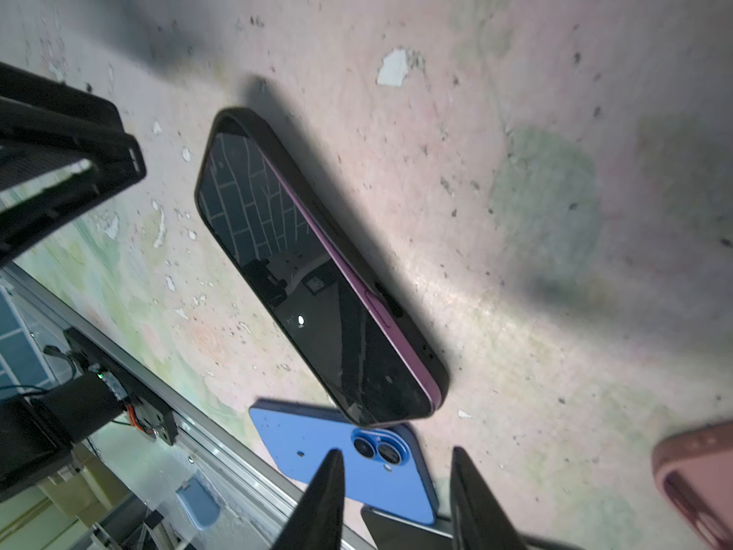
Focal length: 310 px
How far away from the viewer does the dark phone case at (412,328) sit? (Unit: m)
0.136 m.
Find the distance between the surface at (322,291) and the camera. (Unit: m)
0.144 m.
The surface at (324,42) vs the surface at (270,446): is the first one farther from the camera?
No.
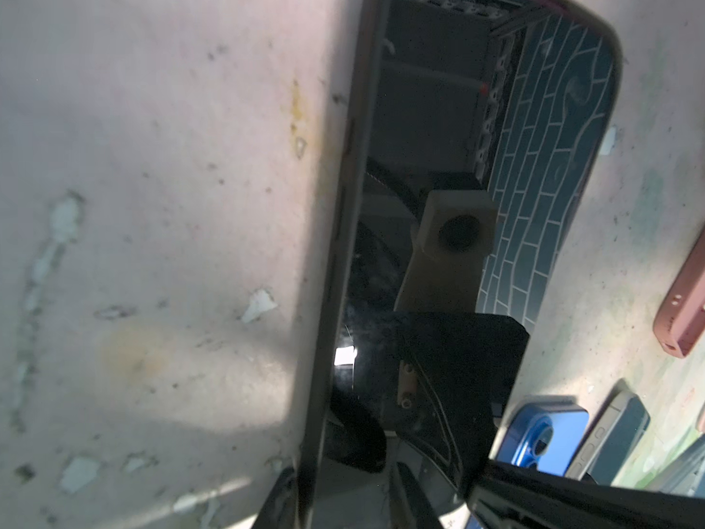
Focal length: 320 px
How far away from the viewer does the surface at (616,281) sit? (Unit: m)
0.172 m.
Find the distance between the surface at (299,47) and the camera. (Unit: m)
0.066 m.
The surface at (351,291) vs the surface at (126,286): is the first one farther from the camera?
Yes.
